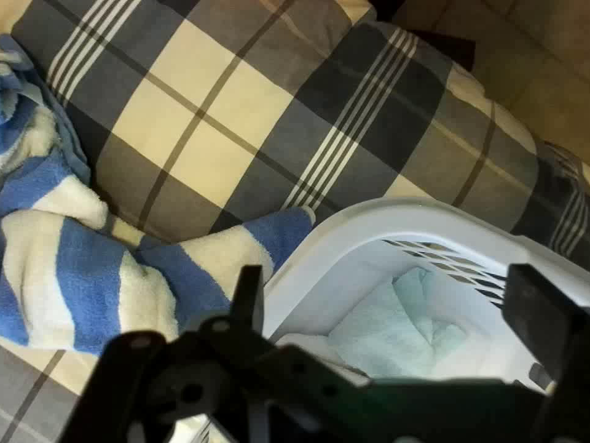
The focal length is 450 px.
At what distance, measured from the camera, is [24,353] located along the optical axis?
22.12 inches

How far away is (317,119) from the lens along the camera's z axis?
1.769ft

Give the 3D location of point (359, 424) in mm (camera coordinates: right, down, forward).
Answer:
(11, 34, 74)

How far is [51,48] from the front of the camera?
52.8cm

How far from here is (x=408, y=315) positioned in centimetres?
53.0

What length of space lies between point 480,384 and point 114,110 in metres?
0.530

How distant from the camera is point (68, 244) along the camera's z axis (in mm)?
491

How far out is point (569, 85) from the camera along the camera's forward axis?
1.142 meters

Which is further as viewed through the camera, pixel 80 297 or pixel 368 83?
pixel 368 83

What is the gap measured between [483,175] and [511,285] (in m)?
0.442

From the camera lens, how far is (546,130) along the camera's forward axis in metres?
1.161

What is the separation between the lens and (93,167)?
546 millimetres

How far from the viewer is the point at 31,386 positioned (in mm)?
567

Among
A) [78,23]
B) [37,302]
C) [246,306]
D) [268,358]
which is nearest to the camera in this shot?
[268,358]

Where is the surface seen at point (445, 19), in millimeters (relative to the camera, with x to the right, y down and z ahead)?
(372, -500, 1115)

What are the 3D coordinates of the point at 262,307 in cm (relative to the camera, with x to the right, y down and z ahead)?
(-1.1, 2.8, 14.9)

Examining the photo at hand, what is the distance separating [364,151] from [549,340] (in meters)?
0.430

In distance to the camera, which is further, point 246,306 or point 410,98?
point 410,98

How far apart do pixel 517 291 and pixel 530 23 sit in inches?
47.79

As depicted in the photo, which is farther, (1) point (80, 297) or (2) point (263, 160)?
(2) point (263, 160)

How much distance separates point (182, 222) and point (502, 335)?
399 millimetres

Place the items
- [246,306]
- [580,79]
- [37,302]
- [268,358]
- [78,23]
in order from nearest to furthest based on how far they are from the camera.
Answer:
[268,358], [246,306], [37,302], [78,23], [580,79]

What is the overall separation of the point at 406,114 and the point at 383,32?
0.401 feet
